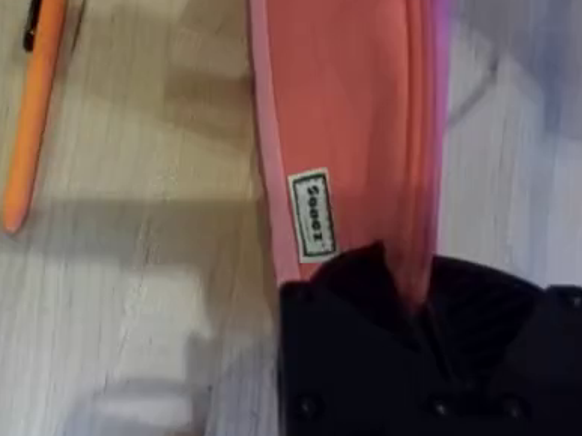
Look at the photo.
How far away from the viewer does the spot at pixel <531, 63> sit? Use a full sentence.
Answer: The camera is separated from the spot at pixel <531, 63> by 30 centimeters.
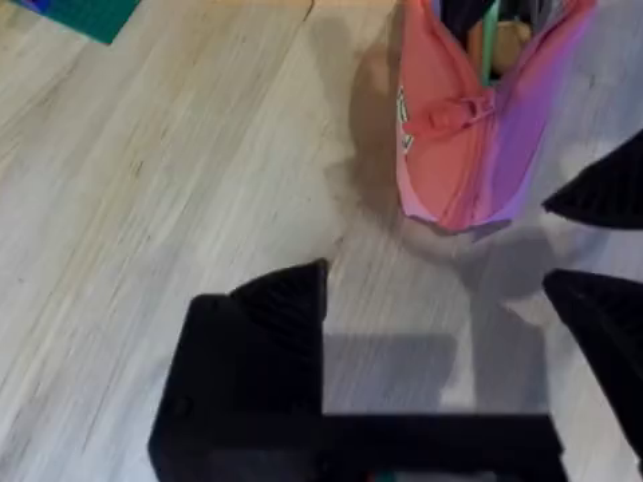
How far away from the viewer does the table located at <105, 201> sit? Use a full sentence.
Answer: The camera is separated from the table located at <105, 201> by 32 centimeters.
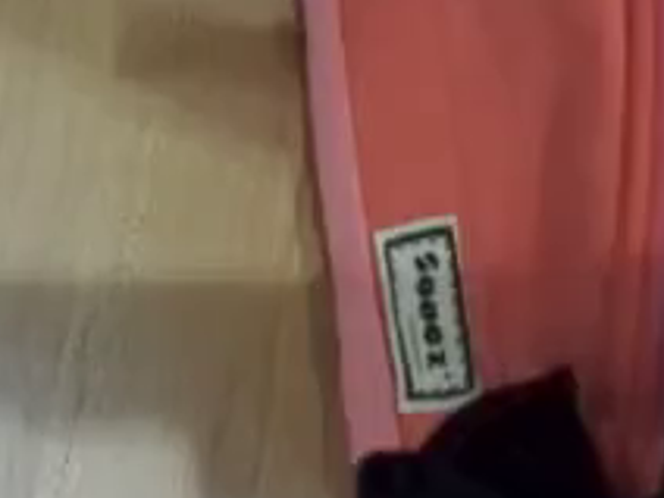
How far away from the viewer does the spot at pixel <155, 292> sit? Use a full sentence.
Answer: The camera is separated from the spot at pixel <155, 292> by 26 centimeters.
